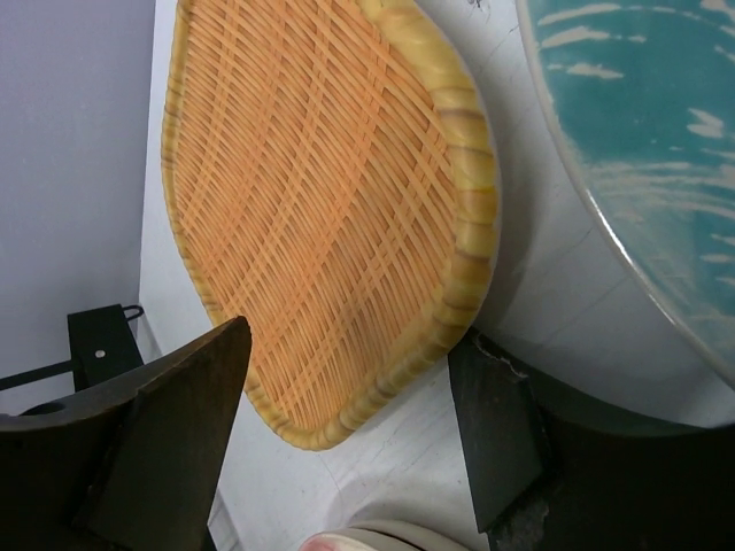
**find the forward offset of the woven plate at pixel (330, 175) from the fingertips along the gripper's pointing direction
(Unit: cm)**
5.4 cm

